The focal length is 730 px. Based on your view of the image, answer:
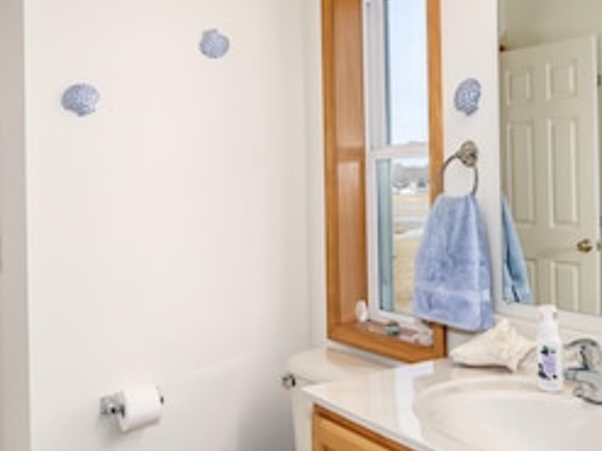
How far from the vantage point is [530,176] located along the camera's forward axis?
1777mm

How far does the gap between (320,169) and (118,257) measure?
2.45 ft

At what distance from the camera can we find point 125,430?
233 centimetres

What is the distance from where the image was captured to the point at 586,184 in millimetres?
1666

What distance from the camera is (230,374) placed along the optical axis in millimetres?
2610

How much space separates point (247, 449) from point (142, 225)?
2.89ft

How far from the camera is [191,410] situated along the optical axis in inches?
100

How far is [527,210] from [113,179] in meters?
1.30

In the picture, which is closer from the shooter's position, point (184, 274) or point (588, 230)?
point (588, 230)

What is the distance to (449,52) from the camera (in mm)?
1973

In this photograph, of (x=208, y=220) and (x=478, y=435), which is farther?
(x=208, y=220)

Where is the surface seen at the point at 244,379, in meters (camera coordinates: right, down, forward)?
(-0.18, 0.53, 2.64)

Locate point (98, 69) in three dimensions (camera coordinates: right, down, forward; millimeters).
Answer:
(-613, -486, 2329)

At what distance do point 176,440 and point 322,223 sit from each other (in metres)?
0.87

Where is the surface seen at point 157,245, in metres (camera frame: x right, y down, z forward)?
(-0.46, 0.06, 2.46)

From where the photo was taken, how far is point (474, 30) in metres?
1.89

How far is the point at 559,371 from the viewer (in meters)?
1.53

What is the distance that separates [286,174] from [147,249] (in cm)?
57

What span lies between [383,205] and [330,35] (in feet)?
2.07

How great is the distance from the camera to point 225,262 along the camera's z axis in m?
2.58

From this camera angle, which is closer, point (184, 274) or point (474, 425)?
point (474, 425)
